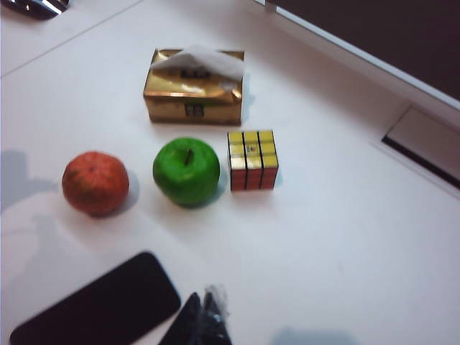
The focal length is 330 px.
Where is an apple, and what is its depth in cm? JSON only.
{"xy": [185, 164], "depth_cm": 37.4}
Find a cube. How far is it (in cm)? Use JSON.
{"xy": [253, 158], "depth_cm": 38.9}
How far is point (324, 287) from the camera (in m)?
0.370
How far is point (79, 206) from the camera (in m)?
0.373
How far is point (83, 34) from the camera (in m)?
0.589
